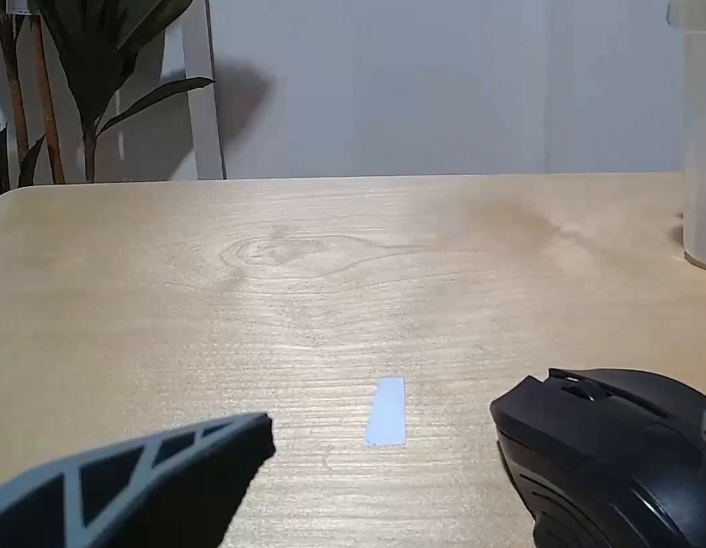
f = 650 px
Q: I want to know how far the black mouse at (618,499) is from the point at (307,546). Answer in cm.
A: 9.2 cm.
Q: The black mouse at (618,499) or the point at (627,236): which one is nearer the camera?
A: The black mouse at (618,499).
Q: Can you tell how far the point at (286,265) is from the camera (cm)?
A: 40.1 cm.
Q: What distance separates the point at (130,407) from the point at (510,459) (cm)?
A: 15.6 cm.
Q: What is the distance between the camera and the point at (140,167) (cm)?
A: 143.6 cm.
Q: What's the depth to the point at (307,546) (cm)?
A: 19.4 cm.
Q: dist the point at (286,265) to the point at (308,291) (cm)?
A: 4.5 cm.
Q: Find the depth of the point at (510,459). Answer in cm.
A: 19.6 cm.
